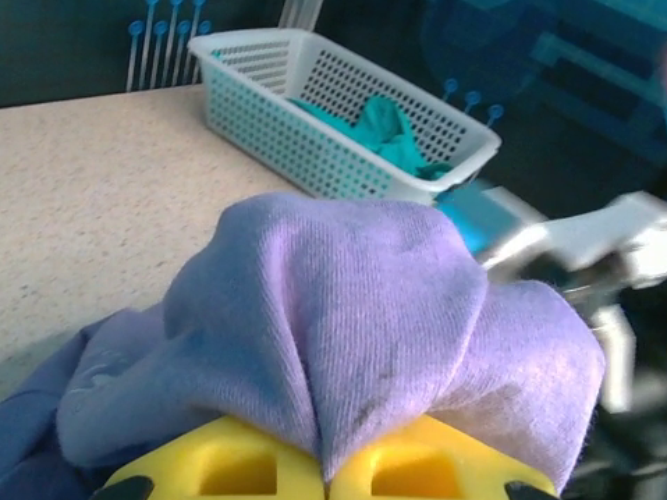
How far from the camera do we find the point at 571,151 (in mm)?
677

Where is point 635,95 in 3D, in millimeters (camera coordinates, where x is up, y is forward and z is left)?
(177, 616, -346)

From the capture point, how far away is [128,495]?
2.42 inches

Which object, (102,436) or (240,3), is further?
(240,3)

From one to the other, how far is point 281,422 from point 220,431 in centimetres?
1.1

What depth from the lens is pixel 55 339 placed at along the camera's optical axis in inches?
14.94

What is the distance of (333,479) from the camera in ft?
0.217

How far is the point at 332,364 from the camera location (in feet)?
0.234

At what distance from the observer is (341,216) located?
0.298 ft

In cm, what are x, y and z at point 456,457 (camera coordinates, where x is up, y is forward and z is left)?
(-2.6, 7.0, -1.6)

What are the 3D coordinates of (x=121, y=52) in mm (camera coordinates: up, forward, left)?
(243, 646, 260)

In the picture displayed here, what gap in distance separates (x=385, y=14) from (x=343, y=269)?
76.7 cm

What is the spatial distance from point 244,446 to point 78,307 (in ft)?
1.252

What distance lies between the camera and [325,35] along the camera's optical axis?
2.724ft

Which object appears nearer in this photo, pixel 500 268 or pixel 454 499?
pixel 454 499

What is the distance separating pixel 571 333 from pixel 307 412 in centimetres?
4.4

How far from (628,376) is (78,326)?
0.353 metres

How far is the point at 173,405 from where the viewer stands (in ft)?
0.271

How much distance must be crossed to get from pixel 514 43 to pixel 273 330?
700mm

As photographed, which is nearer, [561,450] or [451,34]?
[561,450]

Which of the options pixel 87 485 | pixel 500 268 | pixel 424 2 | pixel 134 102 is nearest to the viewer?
pixel 500 268

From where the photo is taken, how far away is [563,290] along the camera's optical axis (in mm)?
155

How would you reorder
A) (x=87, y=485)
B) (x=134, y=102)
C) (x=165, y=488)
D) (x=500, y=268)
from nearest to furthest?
1. (x=165, y=488)
2. (x=500, y=268)
3. (x=87, y=485)
4. (x=134, y=102)
